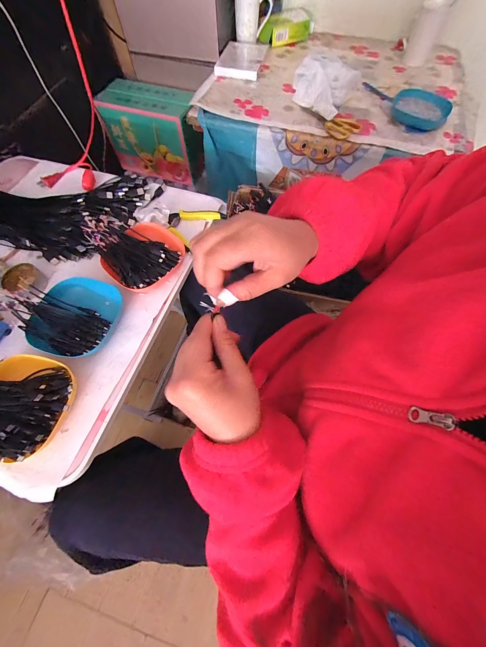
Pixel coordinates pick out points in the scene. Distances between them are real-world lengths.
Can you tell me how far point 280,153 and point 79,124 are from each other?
67.6cm

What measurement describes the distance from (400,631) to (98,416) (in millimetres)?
390

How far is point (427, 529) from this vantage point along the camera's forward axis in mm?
144

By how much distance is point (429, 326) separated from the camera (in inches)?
7.55

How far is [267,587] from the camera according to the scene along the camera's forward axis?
0.204 m

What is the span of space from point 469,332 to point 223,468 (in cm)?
20.3

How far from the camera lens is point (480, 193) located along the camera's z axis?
0.215 metres

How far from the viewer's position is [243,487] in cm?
19.5

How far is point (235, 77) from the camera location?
0.746 m

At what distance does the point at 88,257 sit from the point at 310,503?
0.541 m

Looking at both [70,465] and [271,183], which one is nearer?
[70,465]

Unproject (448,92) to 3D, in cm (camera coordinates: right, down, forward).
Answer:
(57.7, -65.0, 71.1)

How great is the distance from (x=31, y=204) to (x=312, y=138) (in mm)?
680

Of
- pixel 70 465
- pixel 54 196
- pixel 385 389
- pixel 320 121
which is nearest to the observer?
pixel 385 389

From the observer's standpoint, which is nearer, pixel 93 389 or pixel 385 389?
pixel 385 389

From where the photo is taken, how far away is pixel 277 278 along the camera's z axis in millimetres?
234

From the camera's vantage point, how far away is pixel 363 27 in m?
0.939

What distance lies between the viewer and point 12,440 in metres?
0.329

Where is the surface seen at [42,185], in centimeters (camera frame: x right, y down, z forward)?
(-46.5, -32.0, 58.6)

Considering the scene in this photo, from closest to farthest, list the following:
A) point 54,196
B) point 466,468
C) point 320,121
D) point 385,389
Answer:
point 466,468
point 385,389
point 54,196
point 320,121

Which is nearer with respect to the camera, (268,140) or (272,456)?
(272,456)

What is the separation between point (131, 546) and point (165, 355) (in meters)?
0.642

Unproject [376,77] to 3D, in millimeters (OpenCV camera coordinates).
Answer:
(401, -740, 759)
